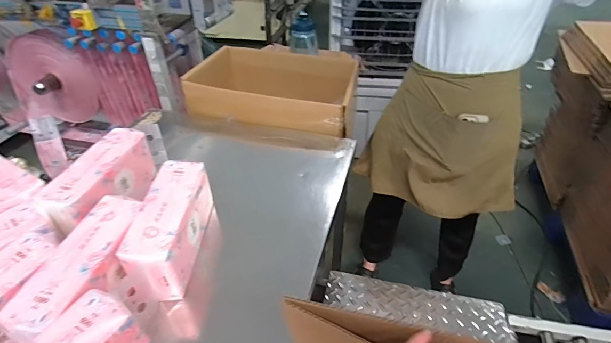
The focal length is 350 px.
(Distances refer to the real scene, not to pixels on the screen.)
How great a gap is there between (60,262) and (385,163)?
2.665ft

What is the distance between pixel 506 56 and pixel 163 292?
88.1 centimetres

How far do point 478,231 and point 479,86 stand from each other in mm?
1117

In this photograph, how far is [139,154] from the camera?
2.708 ft

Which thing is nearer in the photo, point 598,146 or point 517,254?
point 598,146

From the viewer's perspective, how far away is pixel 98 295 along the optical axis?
0.51m

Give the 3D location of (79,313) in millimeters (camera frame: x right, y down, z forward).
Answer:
(-316, 199, 487)

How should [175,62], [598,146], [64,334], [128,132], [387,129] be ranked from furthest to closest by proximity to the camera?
[175,62] → [598,146] → [387,129] → [128,132] → [64,334]

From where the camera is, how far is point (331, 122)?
1.02 m

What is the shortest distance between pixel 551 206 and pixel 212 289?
1771mm

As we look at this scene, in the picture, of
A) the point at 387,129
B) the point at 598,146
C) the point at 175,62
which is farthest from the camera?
the point at 175,62

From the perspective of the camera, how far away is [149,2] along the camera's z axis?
4.438 feet

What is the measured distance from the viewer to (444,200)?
3.355ft

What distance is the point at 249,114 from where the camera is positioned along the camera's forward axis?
1.08 meters

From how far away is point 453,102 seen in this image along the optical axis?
2.816 ft

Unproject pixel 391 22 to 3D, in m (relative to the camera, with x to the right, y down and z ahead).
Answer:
(0.412, -0.716, 1.667)

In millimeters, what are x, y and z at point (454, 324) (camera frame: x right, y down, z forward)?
(402, 413, 941)

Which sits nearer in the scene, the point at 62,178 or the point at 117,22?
the point at 62,178

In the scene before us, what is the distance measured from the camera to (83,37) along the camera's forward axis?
1.56 meters

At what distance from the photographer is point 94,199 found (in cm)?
70.0

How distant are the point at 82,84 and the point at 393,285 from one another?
1758mm

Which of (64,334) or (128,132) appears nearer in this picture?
(64,334)

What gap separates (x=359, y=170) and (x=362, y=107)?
34.76 inches
